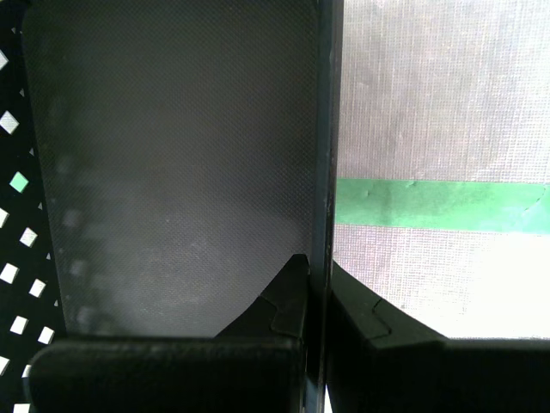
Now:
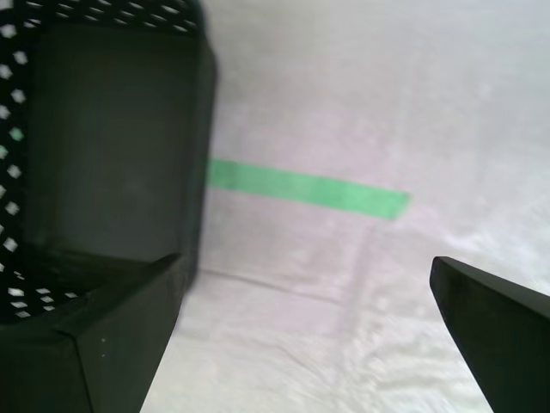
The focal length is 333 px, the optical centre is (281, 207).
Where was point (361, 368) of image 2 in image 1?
out of view
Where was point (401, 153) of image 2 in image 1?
out of view
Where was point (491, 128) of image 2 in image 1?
out of view
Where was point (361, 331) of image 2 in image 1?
out of view
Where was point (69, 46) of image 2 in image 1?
[102, 38]
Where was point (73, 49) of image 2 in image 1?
[108, 41]
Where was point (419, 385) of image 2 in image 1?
out of view
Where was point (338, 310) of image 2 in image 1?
out of view
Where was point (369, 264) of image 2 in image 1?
out of view
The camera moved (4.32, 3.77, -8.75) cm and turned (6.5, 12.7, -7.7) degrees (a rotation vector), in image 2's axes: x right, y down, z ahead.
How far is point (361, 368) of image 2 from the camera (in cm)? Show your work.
In image 1: out of view, so can't triangulate
Estimated depth ≈ 23.7 cm
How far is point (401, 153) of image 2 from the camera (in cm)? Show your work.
In image 1: out of view, so can't triangulate
Estimated depth ≈ 22.5 cm
